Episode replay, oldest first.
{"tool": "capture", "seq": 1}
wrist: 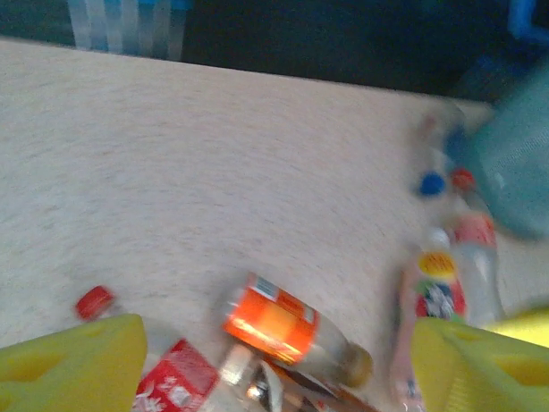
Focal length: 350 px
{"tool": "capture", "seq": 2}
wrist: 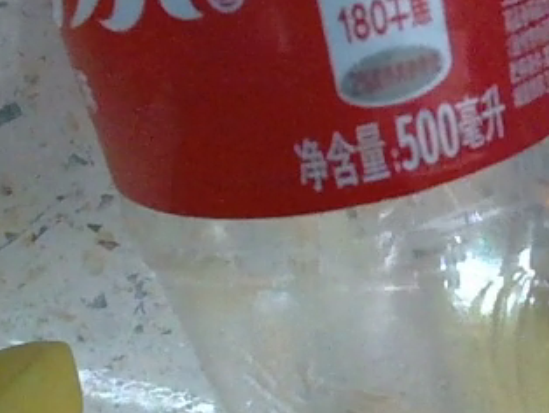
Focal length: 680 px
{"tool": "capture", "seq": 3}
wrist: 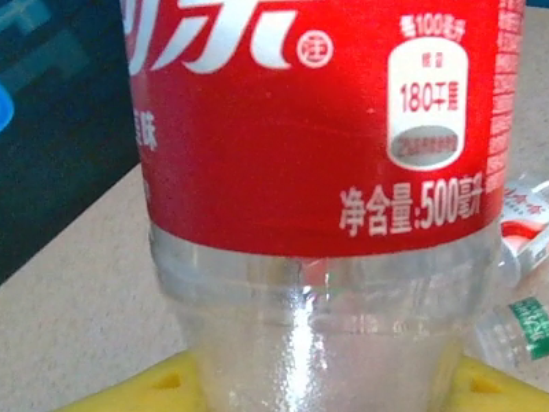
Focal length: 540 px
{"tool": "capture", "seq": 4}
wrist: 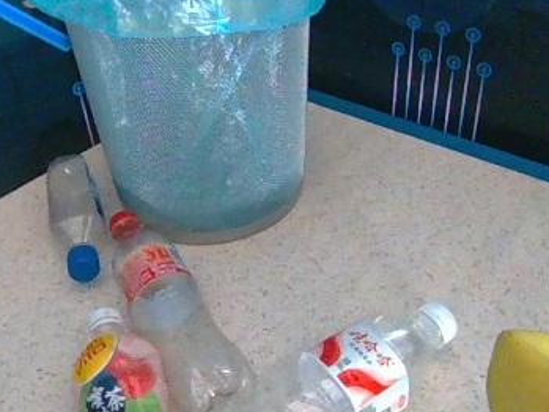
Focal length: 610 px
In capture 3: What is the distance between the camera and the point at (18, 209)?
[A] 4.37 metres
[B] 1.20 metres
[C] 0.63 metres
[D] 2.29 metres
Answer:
C
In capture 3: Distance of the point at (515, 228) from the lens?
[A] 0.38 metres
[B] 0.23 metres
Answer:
A
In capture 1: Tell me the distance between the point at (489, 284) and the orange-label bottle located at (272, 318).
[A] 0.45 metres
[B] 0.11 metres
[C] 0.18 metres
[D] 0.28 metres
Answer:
D
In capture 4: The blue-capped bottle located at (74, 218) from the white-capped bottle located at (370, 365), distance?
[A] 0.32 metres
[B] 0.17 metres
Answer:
A
